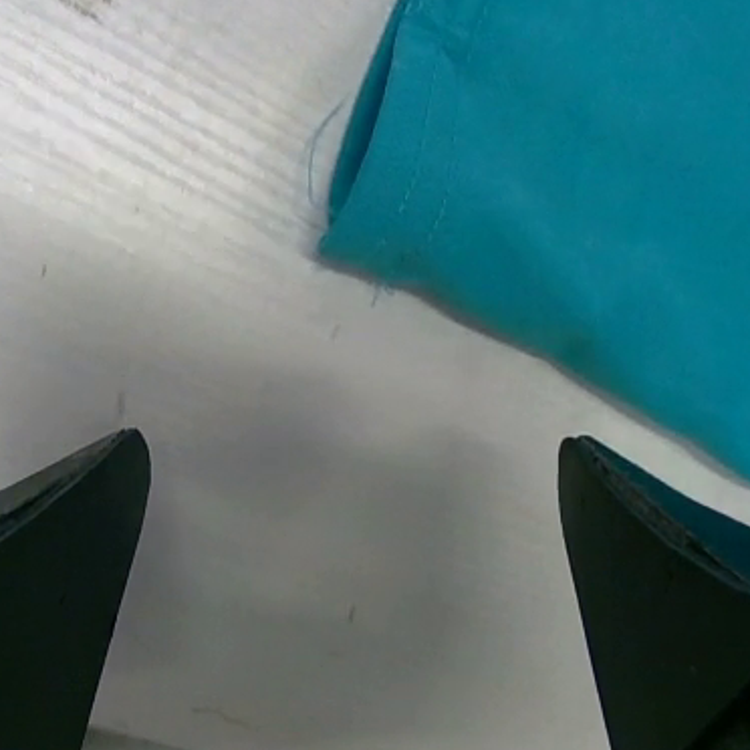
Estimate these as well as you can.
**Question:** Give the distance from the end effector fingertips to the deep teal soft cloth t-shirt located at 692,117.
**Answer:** ~12.1 centimeters.

